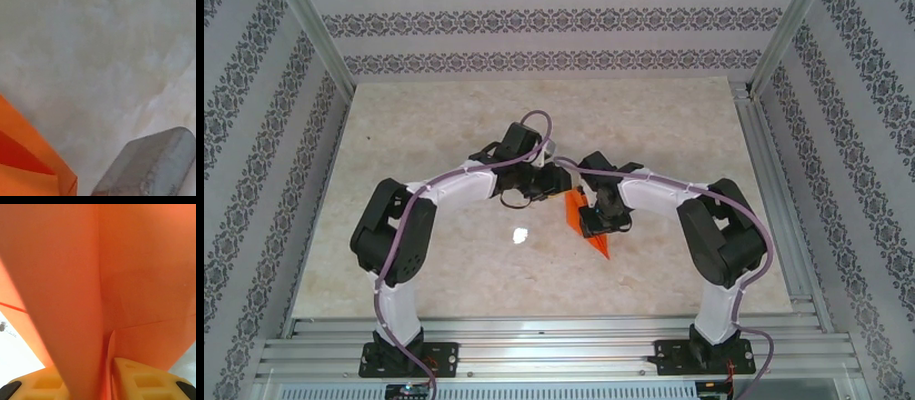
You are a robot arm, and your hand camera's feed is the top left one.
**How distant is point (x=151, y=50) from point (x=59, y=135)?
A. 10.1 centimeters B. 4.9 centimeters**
A. 10.1 centimeters

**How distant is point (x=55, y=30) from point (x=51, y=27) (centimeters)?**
0.3 centimeters.

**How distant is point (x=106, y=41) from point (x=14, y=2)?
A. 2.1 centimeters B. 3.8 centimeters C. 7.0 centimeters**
C. 7.0 centimeters

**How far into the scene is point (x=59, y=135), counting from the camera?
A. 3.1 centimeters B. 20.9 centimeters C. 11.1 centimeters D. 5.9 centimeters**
B. 20.9 centimeters

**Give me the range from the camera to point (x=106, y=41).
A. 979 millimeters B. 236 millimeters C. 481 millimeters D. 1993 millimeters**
B. 236 millimeters

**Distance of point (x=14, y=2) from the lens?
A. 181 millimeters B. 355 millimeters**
A. 181 millimeters

